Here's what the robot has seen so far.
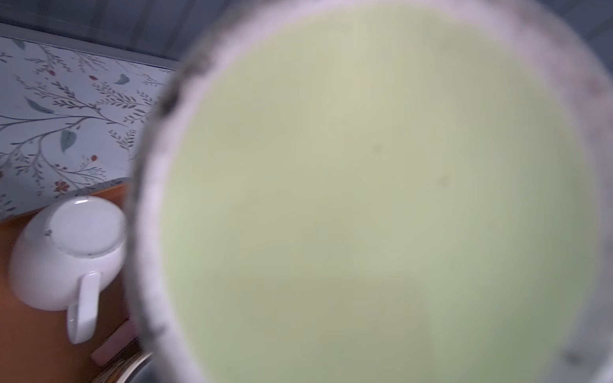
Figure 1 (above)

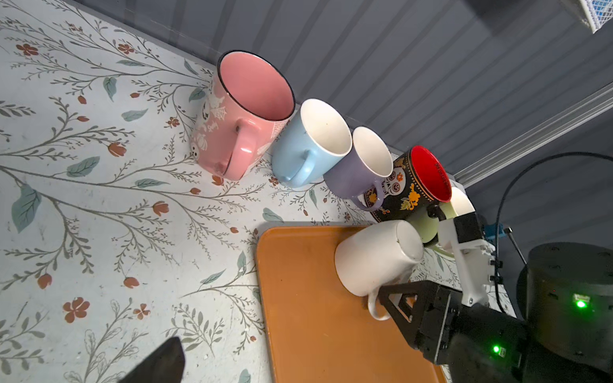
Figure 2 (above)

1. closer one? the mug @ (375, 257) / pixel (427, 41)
The mug @ (375, 257)
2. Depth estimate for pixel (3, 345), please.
7 inches
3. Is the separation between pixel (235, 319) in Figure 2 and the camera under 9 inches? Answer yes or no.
No
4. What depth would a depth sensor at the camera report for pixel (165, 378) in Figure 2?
3 inches
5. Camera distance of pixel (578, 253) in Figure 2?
7 inches
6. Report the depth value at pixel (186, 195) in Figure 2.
12 inches
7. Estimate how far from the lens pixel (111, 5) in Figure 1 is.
16 inches
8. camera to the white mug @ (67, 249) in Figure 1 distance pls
8 inches
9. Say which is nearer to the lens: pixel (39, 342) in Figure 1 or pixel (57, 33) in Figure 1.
Pixel (39, 342) in Figure 1
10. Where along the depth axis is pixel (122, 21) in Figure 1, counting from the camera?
17 inches
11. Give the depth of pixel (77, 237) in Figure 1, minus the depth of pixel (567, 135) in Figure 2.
-17 inches
